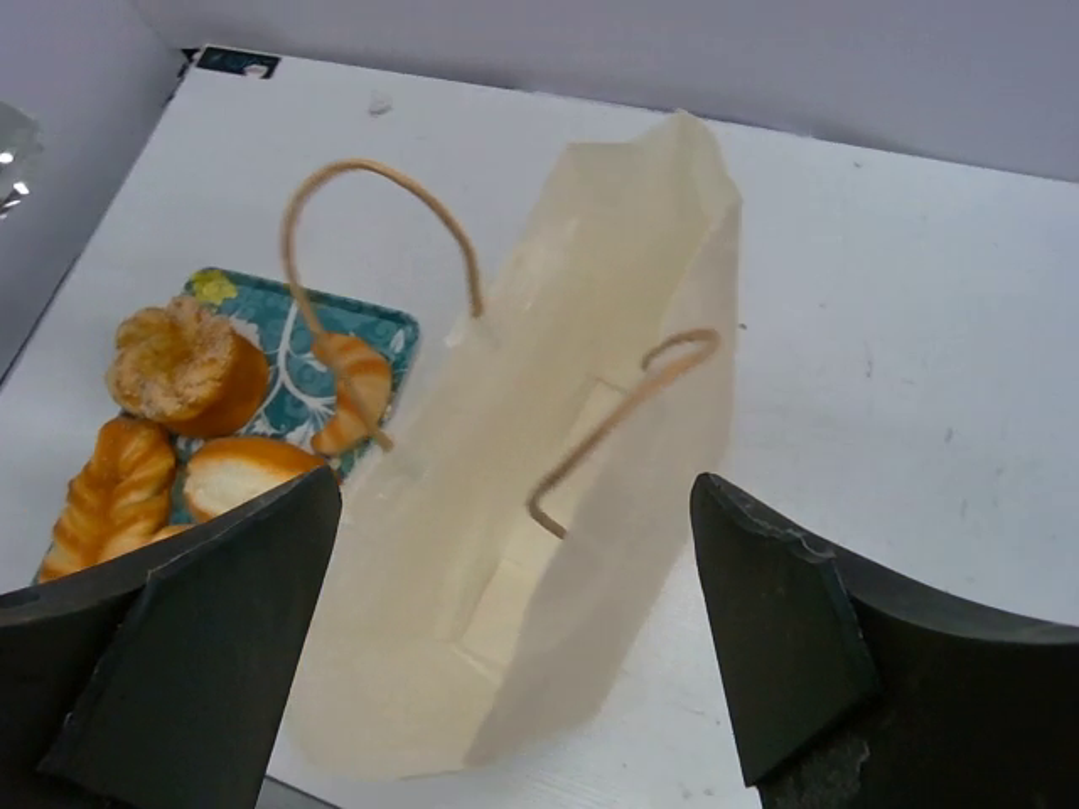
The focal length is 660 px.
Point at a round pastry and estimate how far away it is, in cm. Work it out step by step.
Pixel: (186, 375)
Edges: (163, 424), (212, 314)
Size in the image = sqrt((212 - 163)**2 + (424 - 314)**2) = 120 px
True size ~ 10.4 cm
Depth = focal length * true size / size in the image = 660 * 10.4 / 120 = 57.2 cm
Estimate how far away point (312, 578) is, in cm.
13.5
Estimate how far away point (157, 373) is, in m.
0.563
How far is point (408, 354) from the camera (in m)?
0.626
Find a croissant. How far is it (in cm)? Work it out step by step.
Pixel: (118, 498)
Edges: (67, 491), (160, 525)
Size in the image = sqrt((160 - 67)**2 + (525 - 491)**2) = 99 px
True size ~ 9.2 cm
Depth = focal length * true size / size in the image = 660 * 9.2 / 99 = 61.3 cm
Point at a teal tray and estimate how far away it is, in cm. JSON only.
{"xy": [260, 307], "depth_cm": 66.8}
